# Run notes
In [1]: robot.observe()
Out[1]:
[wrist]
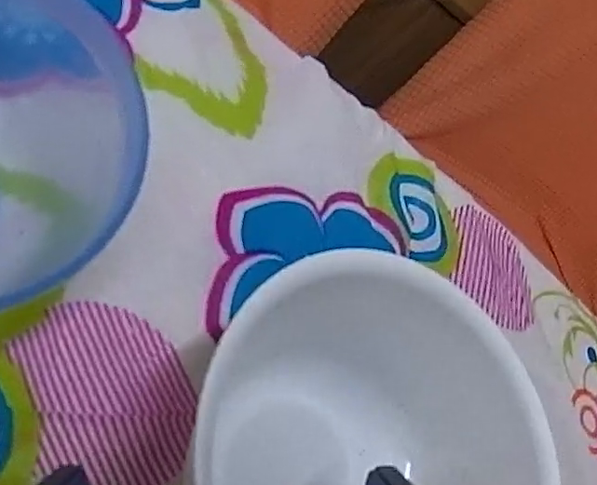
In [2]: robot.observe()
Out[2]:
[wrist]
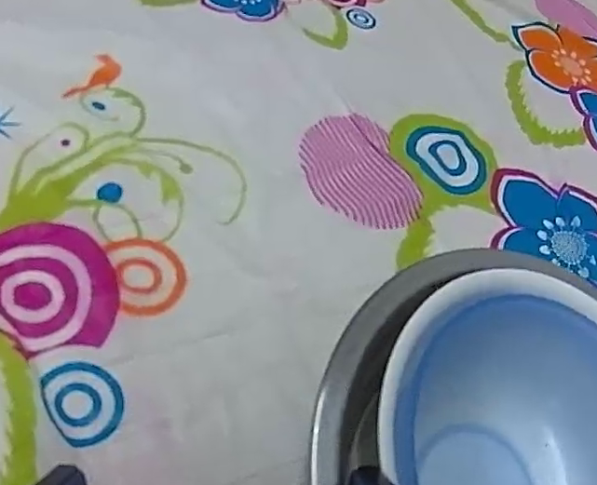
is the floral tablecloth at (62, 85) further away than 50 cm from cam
No.
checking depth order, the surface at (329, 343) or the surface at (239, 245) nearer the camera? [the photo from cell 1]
The surface at (329, 343).
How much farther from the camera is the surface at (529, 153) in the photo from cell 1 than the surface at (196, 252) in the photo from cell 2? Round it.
48 cm.
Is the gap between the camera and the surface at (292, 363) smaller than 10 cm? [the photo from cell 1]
No.
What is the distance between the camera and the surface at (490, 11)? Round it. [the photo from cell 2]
About 39 cm.
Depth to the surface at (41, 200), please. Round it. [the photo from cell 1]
About 18 cm.
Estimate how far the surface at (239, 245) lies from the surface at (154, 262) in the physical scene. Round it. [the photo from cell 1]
About 3 cm.
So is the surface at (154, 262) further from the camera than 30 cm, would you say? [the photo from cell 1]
No.
